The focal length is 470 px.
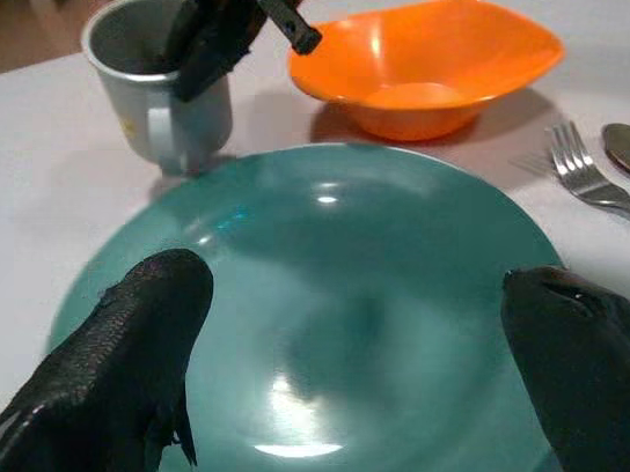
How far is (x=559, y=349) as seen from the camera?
0.257 ft

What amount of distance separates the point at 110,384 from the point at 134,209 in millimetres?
282

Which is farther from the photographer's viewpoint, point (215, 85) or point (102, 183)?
point (102, 183)

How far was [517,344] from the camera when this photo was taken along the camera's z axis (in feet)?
0.30

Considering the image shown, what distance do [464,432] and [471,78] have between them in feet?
0.91

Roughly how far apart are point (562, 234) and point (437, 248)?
0.07m

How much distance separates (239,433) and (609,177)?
0.838ft

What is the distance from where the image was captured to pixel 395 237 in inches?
9.88

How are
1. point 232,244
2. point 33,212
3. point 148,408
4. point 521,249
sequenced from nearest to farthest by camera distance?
point 148,408 → point 521,249 → point 232,244 → point 33,212

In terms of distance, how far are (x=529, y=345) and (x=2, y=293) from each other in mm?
306

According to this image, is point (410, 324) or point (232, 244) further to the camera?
point (232, 244)

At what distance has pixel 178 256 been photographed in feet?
0.29

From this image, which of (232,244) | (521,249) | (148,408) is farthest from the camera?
(232,244)

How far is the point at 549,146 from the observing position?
1.009 feet

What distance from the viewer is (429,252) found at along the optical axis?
0.24m

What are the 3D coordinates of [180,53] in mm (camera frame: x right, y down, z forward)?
(-73, -99, 253)

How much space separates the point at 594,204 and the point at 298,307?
0.586ft

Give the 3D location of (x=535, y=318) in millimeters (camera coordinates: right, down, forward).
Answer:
(41, 15, 87)

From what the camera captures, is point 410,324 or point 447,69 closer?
point 410,324

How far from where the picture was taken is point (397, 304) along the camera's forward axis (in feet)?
0.74

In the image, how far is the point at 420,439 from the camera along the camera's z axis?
17.8 centimetres

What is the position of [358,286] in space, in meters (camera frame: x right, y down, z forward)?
(0.022, 0.026, 0.238)

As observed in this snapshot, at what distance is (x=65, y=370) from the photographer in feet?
0.20
